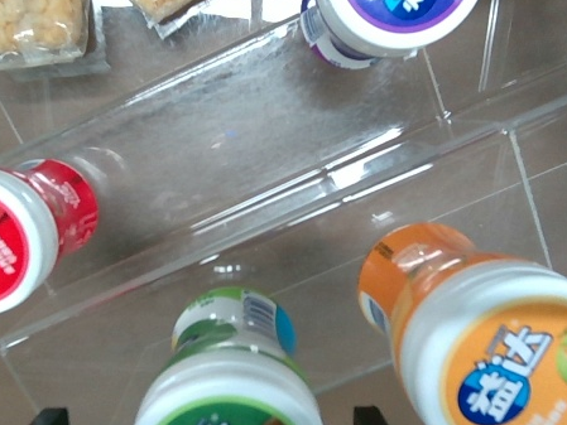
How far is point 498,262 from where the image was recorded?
136 millimetres

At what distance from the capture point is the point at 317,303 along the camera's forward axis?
8.24 inches

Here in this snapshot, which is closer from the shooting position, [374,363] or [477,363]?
[477,363]

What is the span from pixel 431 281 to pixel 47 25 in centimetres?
24.3

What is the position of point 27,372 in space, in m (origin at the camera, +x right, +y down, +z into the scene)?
(-0.112, 0.070, 0.201)

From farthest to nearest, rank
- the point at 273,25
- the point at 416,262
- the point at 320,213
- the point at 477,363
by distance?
the point at 273,25, the point at 320,213, the point at 416,262, the point at 477,363

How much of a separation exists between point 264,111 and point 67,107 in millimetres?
133

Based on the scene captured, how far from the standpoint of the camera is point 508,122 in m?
0.203

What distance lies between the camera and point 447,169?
20.4cm

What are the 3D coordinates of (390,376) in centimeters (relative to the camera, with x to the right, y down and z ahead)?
(8.3, 12.8, 37.6)

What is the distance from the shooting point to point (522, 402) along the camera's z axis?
0.410ft

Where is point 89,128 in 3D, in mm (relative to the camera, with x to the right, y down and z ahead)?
(-133, -58, 327)

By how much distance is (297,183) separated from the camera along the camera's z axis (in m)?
0.342

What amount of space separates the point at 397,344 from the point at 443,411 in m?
0.022

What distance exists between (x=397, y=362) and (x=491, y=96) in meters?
0.262

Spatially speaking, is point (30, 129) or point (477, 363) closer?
point (477, 363)

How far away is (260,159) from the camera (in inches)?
13.29

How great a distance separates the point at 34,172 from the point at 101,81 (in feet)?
0.453

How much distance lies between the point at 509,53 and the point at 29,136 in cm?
33.0

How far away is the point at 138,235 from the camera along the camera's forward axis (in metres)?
0.341

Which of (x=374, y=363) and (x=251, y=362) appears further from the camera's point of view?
(x=374, y=363)

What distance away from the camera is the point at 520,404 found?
0.411ft

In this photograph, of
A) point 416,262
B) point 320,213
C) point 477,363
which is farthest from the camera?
point 320,213
